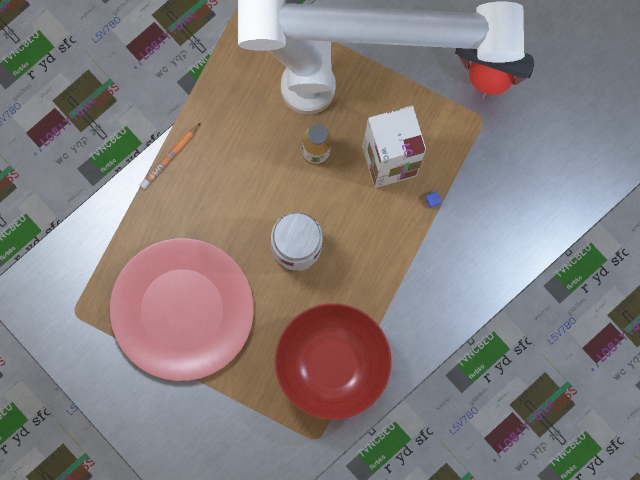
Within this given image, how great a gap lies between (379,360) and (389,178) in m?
0.288

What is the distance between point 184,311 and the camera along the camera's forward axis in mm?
3432

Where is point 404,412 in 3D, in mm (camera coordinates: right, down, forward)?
(159, 325, 4075)

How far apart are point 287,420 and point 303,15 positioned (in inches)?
27.60

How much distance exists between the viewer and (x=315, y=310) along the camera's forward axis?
3.387m

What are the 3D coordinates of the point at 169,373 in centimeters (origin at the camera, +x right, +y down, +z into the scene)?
(-23.7, 21.0, 340.7)

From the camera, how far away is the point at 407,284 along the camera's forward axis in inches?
135.85

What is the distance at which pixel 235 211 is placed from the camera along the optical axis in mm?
3463

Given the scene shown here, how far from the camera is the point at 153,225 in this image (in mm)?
3457

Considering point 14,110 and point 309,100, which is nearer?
point 309,100

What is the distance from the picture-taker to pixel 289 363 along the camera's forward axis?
3.404 m

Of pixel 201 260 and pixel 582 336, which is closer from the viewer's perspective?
pixel 201 260

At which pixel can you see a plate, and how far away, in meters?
[181,309], 3.432 meters

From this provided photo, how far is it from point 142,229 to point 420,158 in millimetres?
470

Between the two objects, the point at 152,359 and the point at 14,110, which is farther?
the point at 14,110

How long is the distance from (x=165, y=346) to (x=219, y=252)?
0.564ft

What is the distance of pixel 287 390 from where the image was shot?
3372 millimetres

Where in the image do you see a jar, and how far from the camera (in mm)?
(296, 241), 3346 mm

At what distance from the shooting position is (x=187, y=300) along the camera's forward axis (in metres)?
3.435
